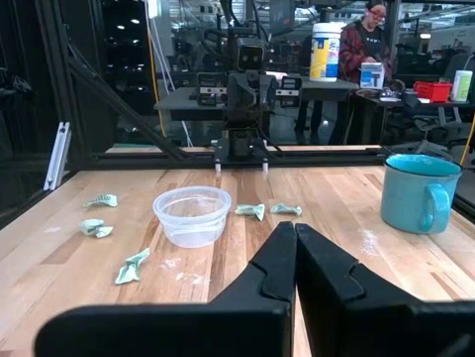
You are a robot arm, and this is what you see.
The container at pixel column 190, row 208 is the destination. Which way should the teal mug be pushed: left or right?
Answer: Left
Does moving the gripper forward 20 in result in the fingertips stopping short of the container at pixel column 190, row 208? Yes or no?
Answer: No
